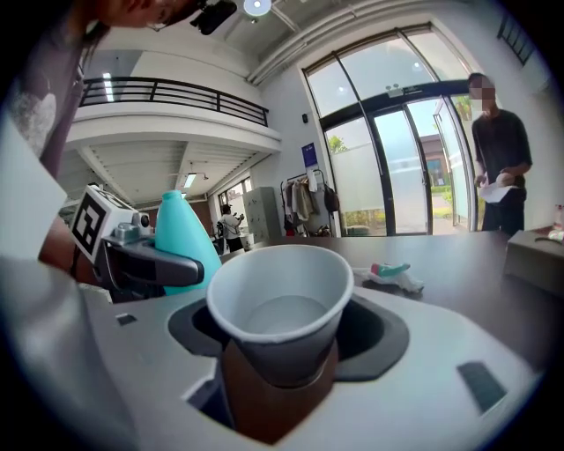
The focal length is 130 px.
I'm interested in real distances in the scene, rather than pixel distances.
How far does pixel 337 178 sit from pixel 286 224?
140.8cm

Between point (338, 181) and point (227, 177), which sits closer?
point (338, 181)

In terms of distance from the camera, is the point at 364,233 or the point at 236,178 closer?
the point at 364,233

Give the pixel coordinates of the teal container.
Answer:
[183,237]

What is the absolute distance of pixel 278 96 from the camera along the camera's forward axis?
103.08 inches

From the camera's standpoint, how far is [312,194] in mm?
2470

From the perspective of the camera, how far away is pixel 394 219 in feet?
6.274

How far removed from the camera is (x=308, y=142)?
242.5 cm

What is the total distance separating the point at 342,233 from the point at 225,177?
15.009 feet

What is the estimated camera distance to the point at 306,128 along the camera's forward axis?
2.391 metres

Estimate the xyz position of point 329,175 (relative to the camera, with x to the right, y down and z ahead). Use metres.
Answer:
(0.858, -0.846, 2.391)

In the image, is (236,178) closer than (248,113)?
No

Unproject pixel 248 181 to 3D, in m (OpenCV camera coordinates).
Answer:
(-1.245, -1.346, 4.496)

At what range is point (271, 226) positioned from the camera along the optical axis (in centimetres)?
325.1

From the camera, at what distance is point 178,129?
1.425 meters

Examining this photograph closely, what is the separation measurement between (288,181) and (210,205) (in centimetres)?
492.2

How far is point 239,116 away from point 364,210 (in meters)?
3.308

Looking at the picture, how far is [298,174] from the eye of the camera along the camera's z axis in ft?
8.989
